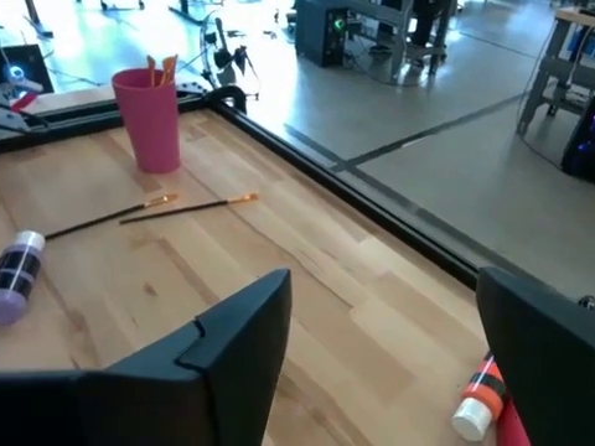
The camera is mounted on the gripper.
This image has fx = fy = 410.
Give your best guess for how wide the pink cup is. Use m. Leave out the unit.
0.069
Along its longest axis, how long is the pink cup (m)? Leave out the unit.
0.141
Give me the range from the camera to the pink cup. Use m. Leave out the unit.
0.511
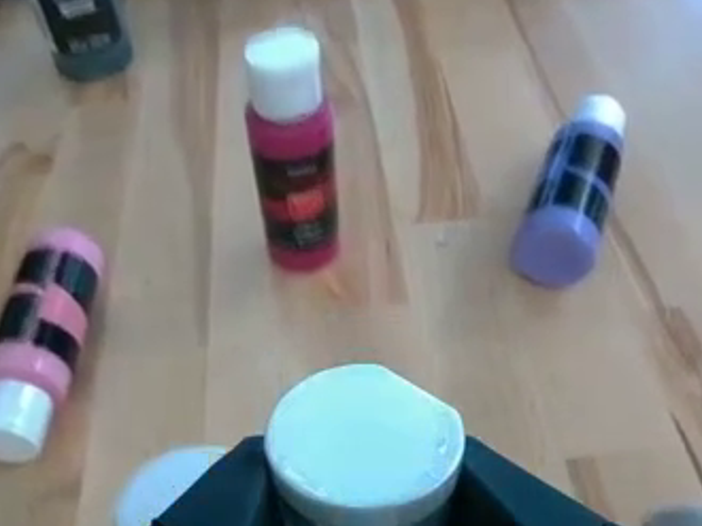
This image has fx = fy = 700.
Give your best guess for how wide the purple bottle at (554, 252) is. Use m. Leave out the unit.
0.029
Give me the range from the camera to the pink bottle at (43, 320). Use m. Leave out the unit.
0.268
